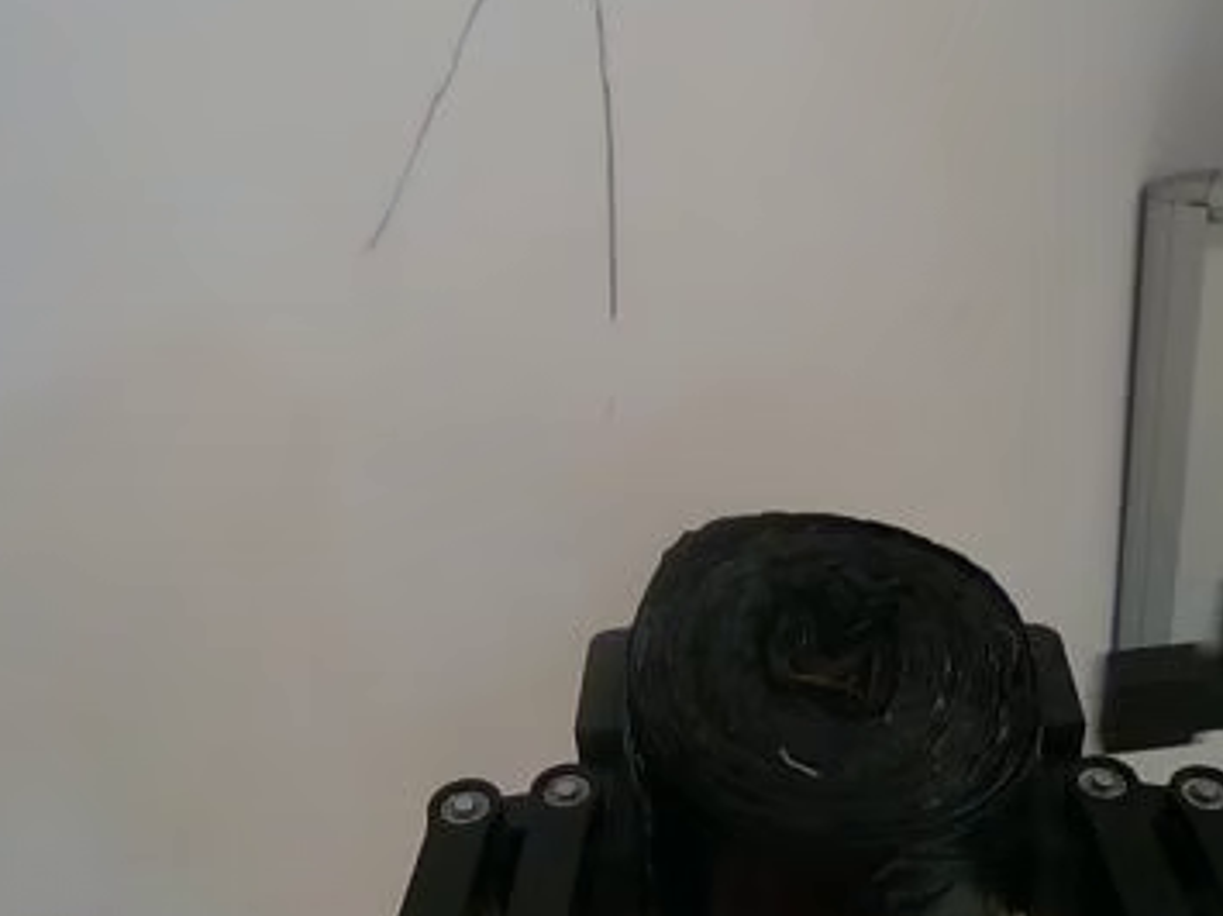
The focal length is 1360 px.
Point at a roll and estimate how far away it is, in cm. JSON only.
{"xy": [838, 666], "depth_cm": 15.9}
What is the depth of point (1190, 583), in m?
0.758
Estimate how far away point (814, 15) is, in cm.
37.7
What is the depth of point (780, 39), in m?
0.364
